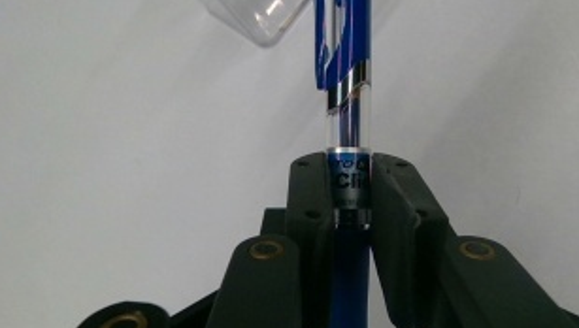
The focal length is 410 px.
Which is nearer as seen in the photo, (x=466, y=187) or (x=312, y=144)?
(x=466, y=187)

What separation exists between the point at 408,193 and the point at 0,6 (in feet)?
1.241

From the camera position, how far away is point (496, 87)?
164mm

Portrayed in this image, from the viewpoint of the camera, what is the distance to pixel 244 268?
68mm

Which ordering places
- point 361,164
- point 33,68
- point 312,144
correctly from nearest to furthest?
1. point 361,164
2. point 312,144
3. point 33,68

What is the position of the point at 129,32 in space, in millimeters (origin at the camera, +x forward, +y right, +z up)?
(269, -100, 82)

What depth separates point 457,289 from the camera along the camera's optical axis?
0.064 metres

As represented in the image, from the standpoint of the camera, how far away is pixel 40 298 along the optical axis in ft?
0.781

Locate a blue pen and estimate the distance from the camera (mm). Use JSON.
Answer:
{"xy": [347, 72], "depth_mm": 94}

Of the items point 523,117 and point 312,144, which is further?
point 312,144

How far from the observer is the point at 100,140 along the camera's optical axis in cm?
25.3

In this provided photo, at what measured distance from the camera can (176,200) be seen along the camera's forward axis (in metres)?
0.217

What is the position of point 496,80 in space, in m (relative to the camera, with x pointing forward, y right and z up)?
(0.165, 0.086, 0.035)

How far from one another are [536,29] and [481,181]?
69 millimetres

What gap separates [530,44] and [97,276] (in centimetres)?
23.9

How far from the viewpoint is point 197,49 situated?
0.241m

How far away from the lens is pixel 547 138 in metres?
0.150

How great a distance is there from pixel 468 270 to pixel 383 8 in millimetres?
162
